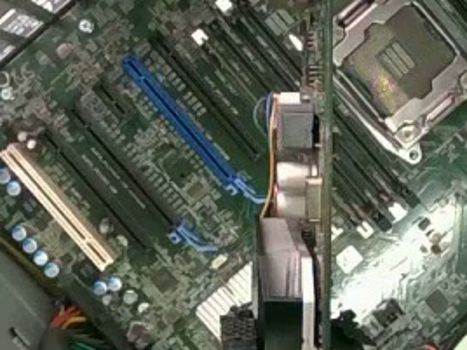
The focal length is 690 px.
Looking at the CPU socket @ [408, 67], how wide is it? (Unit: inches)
3.0
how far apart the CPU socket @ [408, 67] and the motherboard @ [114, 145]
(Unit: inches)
6.8
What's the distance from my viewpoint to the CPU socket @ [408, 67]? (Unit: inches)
15.3
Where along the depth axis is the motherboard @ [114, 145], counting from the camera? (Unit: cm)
38.7
